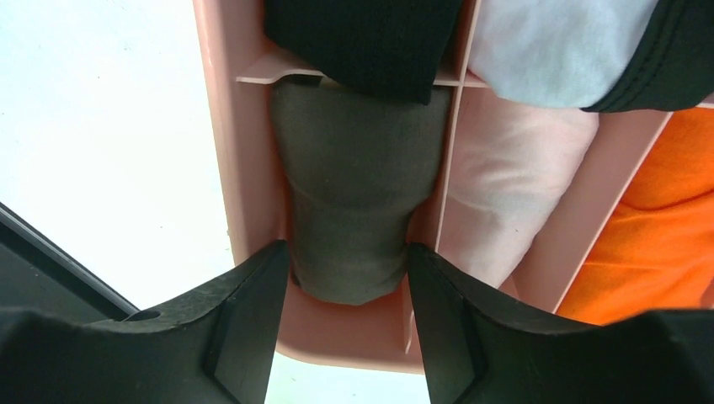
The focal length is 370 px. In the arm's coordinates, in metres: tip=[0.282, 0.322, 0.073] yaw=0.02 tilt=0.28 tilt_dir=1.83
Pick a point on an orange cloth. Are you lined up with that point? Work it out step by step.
Orange cloth: pixel (647, 268)
Spot straight below the gripper: (346, 246)
Error right in the picture ~ 0.107 m
Error up in the picture ~ 0.009 m (measured in the arm's xy plane; from this camera angle, the point appears below the landing spot)
Picture right, in the arm's axes = (cos(yaw), sin(yaw)) = (cos(0.02), sin(0.02)) = (1.000, 0.020)
Picture up, in the arm's axes = (-sin(yaw), cos(yaw)) = (-0.020, 1.000)
Move = error right * picture right + error up * picture up = 0.107 * (1.000, 0.020) + 0.009 * (-0.020, 1.000) = (0.107, 0.011) m
New position = tip + move = (0.282, 0.322) + (0.107, 0.011) = (0.389, 0.333) m
Distance to move = sqrt(0.107**2 + 0.011**2) = 0.108 m
Lined up (within 0.02 m)? 0.108 >= 0.02, so no
